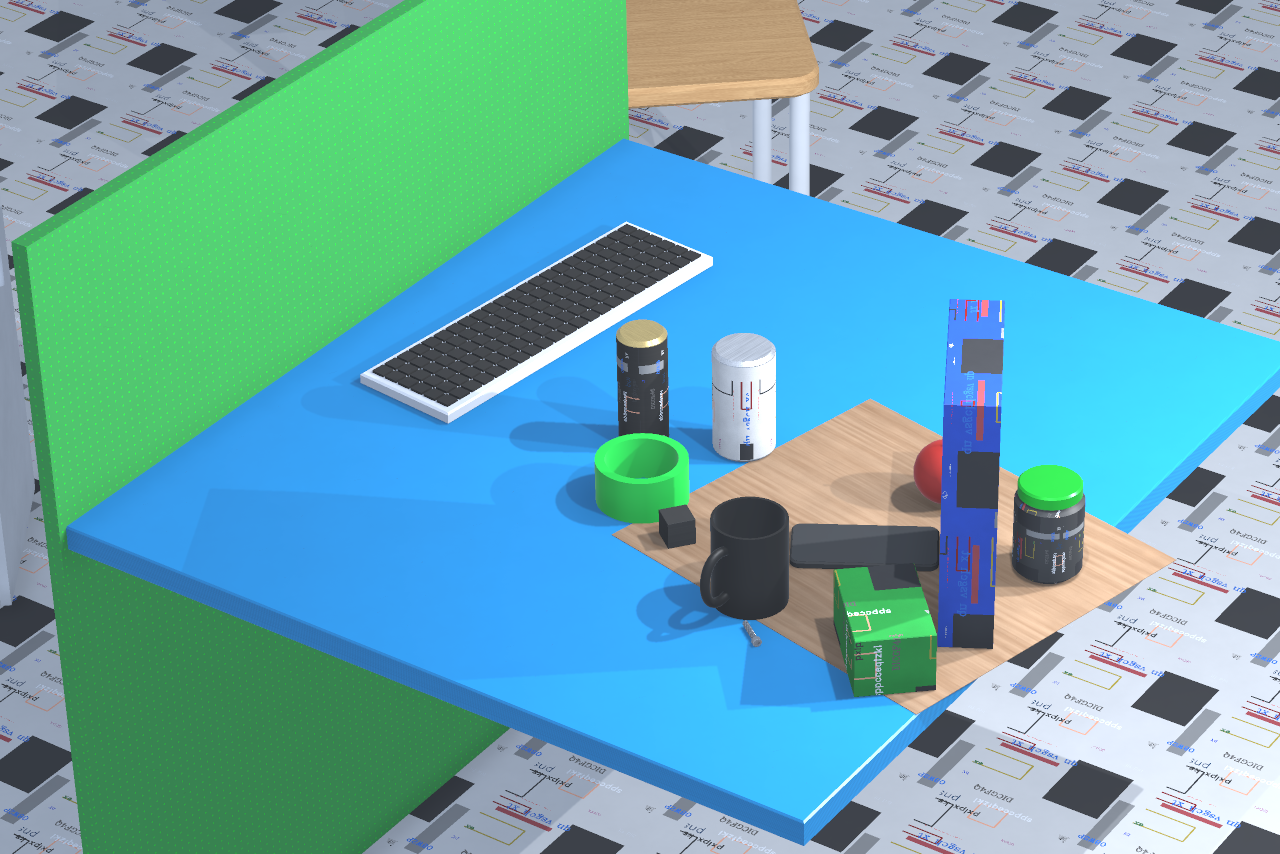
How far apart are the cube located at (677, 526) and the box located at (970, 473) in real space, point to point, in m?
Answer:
0.38 m.
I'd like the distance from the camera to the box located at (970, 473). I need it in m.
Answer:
3.77 m.
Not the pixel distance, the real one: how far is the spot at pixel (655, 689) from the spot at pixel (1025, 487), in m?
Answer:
0.42 m.
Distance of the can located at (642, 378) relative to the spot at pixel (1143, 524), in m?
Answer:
1.37 m.
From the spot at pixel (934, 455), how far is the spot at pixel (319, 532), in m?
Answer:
0.63 m.
